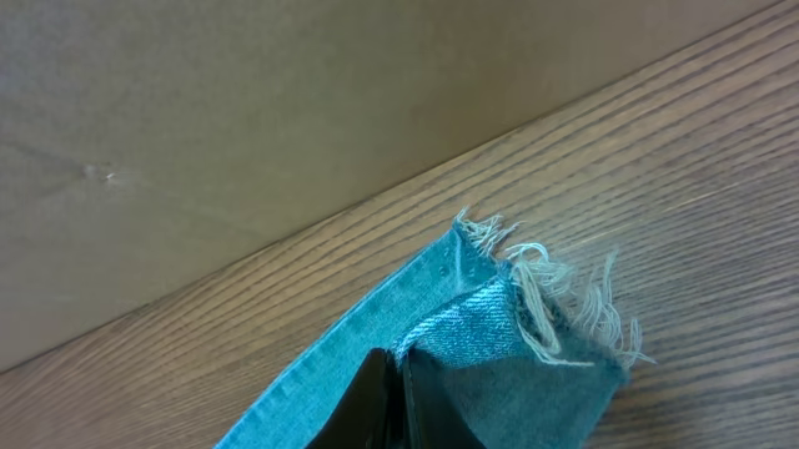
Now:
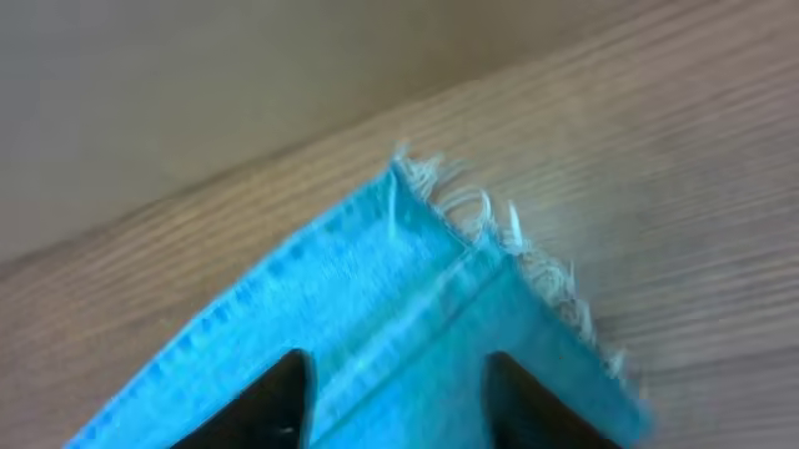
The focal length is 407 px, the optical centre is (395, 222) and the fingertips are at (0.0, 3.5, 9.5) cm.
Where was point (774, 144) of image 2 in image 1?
out of view
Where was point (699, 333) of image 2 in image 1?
[762, 348]
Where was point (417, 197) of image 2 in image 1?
[480, 252]
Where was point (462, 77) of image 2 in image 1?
[508, 129]
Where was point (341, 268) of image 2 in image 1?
[414, 320]
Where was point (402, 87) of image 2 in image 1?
[458, 141]
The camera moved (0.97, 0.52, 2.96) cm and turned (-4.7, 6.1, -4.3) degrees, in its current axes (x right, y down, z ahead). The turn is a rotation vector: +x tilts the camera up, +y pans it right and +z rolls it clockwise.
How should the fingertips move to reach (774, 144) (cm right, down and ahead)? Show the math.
In image 1: out of view, so can't triangulate
Depth ≈ 17.5 cm
Right of the camera ≈ 16.5 cm
Down from the camera ≈ -3.4 cm
Offset = (right, down, depth) − fingertips = (16.5, -3.4, 17.5) − (0.0, 3.5, 9.5) = (16.5, -6.9, 8.0) cm
If I closed now, would that point be between the fingertips? no
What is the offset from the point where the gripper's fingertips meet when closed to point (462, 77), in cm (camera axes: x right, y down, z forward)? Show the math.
In image 1: (508, 129)
Lens distortion: small
With the camera's turn undone = (508, 129) rotated by (4.7, -6.1, 4.3) degrees = (472, 103)
Shift in y = 103 − 77 = 26 px
Pixels from centre = 103 − 222 = -119 px
Depth = (focal length × move down − pixels from centre × move ahead) ÷ shift = (407 × 0.52 − (-119) × 2.96) ÷ 26 = (211.64 − (-352.24)) ÷ 26 = 563.88 ÷ 26 = 21.7 cm
Right of the camera = (x − centre x) × depth ÷ focal length = (462 − 395) × 21.7 ÷ 407 = 3.6 cm
Down from the camera = (y − centre y) × depth ÷ focal length = (77 − 222) × 21.7 ÷ 407 = -7.7 cm
Offset = (right, down, depth) − fingertips = (3.6, -7.7, 21.7) − (0.0, 3.5, 9.5) = (3.6, -11.2, 12.2) cm
If I closed now, would that point be between the fingertips? no
